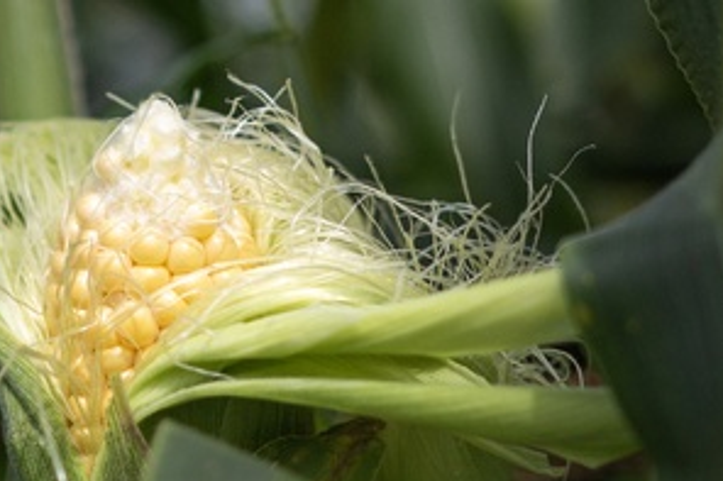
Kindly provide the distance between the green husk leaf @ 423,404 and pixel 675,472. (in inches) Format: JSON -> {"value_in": 3.0}
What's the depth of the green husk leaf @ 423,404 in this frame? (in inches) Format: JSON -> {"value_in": 16.3}
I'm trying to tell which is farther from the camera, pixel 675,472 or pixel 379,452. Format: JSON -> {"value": "pixel 379,452"}
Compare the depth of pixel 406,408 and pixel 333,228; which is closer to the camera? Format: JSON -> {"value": "pixel 406,408"}
